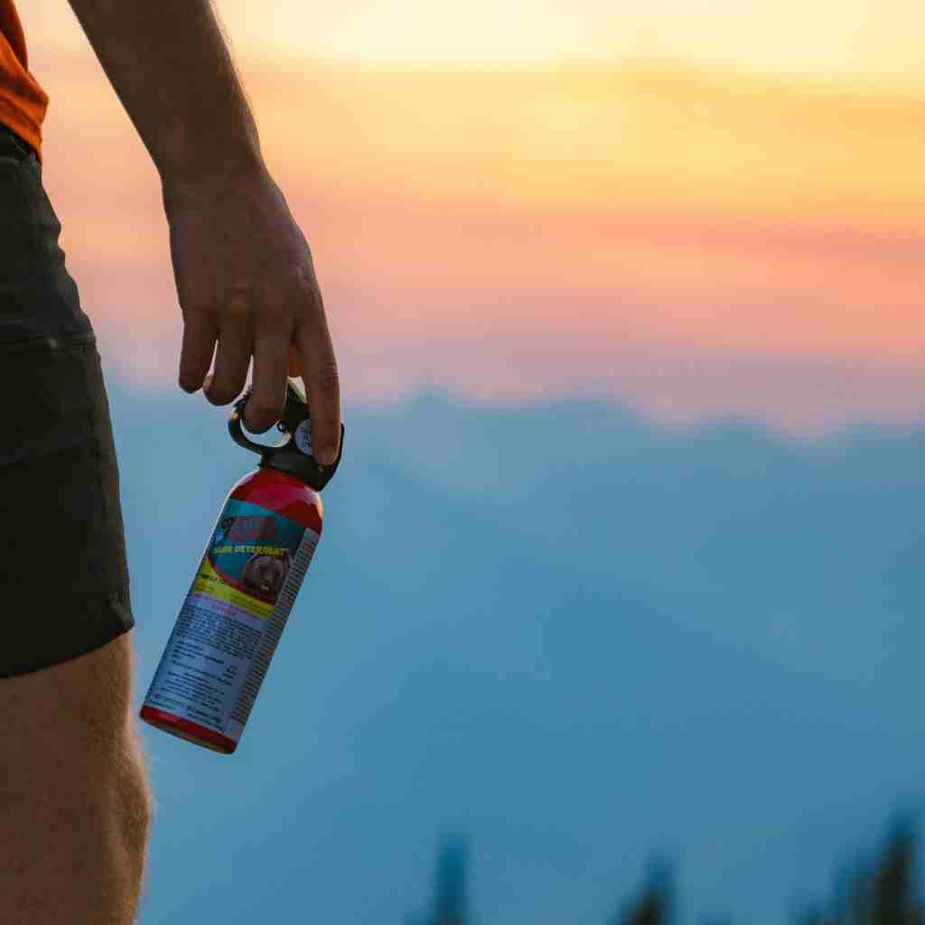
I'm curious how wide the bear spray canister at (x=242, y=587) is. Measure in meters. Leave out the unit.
0.06

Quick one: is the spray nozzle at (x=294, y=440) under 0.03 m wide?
No

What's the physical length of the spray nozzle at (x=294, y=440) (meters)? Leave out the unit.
0.07

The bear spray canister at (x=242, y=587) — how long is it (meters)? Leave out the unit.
0.21

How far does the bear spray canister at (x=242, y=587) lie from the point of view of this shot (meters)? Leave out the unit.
1.39

